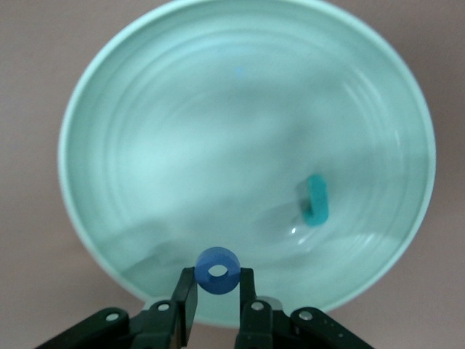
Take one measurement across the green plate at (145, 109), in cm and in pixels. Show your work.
True size ≈ 18.9 cm
Edge pixels: (58, 156), (435, 156)
Size in the image = 435 − 58 = 377 px
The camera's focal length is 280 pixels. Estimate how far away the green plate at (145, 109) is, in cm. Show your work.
Depth = focal length × true size / size in the image = 280 × 18.9 / 377 = 14.0 cm
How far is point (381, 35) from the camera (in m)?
0.141
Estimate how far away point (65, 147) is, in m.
0.141
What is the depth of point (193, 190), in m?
0.173
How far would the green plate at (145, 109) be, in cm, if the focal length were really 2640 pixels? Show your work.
Depth = focal length × true size / size in the image = 2640 × 18.9 / 377 = 132.4 cm
